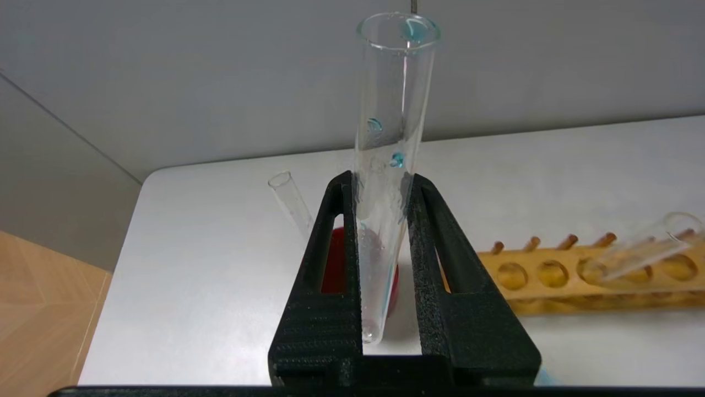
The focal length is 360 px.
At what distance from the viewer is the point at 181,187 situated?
0.494 meters

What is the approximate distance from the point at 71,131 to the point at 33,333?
4.394 feet

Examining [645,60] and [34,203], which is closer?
[645,60]

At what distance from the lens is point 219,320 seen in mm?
391

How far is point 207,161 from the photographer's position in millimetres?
507

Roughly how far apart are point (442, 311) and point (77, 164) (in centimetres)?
59.3

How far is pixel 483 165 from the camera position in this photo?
43.2 centimetres

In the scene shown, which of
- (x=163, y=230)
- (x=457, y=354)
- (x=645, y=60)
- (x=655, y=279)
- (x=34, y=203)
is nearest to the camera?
(x=457, y=354)

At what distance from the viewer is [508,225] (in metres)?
0.390

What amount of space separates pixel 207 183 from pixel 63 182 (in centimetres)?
25.0

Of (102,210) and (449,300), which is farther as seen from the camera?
(102,210)

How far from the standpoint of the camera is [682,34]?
33.7 cm

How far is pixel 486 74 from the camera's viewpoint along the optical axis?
0.381 meters

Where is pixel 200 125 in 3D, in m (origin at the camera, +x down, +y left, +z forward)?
(-0.087, 0.184, 0.439)

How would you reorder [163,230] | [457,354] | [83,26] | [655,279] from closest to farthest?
[457,354] < [655,279] < [83,26] < [163,230]

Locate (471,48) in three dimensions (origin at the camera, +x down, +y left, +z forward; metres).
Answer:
(-0.147, -0.122, 0.353)

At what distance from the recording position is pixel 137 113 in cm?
41.8

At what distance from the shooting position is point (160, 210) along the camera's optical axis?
0.480 metres

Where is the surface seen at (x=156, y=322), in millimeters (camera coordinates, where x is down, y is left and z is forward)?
(145, 220, 402)

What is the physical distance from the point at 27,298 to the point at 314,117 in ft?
5.372

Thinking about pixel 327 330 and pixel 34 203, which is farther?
pixel 34 203

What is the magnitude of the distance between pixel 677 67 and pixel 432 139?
0.262 meters

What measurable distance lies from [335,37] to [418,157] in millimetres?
184
